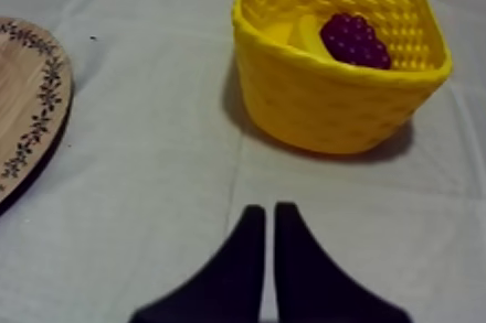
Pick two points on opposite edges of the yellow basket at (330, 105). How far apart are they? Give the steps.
Actual span: about 16.1 cm
Opposite edges: (232, 16), (437, 87)
Apparent span = sqrt((437 - 232)^2 + (87 - 16)^2) = 217 px
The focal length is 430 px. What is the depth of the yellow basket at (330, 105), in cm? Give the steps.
Distance from the camera = focal length * actual span / apparent span = 430 * 16.1 / 217 = 31.9 cm
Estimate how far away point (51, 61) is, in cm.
37.3
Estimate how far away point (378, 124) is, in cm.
33.4
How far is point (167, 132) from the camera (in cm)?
35.3
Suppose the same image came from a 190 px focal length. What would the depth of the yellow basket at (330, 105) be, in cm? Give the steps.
Distance from the camera = focal length * actual span / apparent span = 190 * 16.1 / 217 = 14.1 cm
